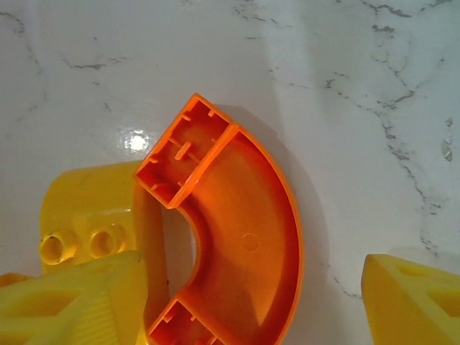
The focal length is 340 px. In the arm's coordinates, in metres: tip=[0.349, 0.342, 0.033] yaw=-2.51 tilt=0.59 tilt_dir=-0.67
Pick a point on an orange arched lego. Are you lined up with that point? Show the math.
Orange arched lego: at (207, 170)
Spot straight below the gripper: (259, 264)
Offset right in the image ≈ -0.015 m
Offset up in the image ≈ 0.027 m
Image right, in the arm's axes = (cos(yaw), sin(yaw)) = (cos(-2.51), sin(-2.51)) = (-0.807, -0.590)
Image up, in the arm's axes = (-sin(yaw), cos(yaw)) = (0.590, -0.807)
Move = offset right · image right + offset up · image up = -0.015 · (-0.807, -0.590) + 0.027 · (0.590, -0.807) = (0.028, -0.013) m
New position = tip + move = (0.349, 0.342) + (0.028, -0.013) = (0.377, 0.329) m
Length of the move = √(0.028² + (-0.013)²) = 0.031 m
Lined up (within 0.02 m)? 0.031 ≥ 0.02, so no
